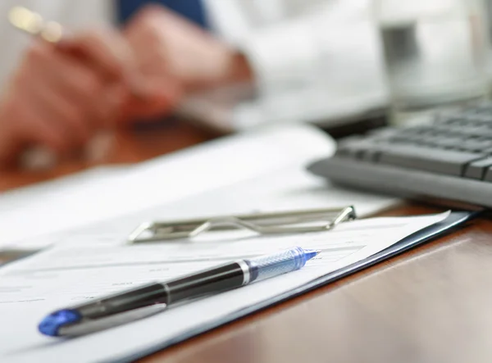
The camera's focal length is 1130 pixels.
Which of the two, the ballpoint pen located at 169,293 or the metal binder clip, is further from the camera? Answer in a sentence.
Looking at the ballpoint pen located at 169,293 and the metal binder clip, the one further back is the metal binder clip.
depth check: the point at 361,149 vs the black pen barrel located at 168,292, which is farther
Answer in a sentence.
Ranking the point at 361,149 and the black pen barrel located at 168,292 by depth, the farther comes out as the point at 361,149.
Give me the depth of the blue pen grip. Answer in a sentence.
The camera sees the blue pen grip at a depth of 535 mm.
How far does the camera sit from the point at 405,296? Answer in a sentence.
Relative to the camera, the point at 405,296 sits at a depth of 505 mm.
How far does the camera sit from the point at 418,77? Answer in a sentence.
From where the picture was taken, the point at 418,77 is about 880 mm away.
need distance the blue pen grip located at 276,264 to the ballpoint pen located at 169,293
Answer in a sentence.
In the real scene, the blue pen grip located at 276,264 and the ballpoint pen located at 169,293 are separated by 56 mm, point to point.
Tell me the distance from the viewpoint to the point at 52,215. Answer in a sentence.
Measured from the camera, the point at 52,215 is 801 mm away.
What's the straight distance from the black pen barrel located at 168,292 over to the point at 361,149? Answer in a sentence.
The distance from the black pen barrel located at 168,292 to the point at 361,149 is 231 mm.
